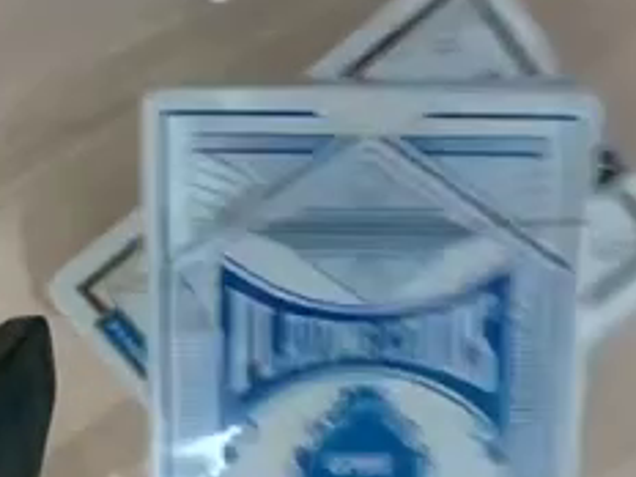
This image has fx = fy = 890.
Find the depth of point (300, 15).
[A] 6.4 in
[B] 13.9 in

A

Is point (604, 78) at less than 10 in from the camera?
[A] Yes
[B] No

A

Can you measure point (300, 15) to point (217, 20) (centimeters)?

1.5 cm

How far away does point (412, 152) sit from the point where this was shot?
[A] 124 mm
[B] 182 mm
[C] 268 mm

A

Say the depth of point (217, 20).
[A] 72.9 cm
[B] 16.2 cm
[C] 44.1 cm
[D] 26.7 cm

B

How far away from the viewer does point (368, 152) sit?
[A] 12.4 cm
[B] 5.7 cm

A

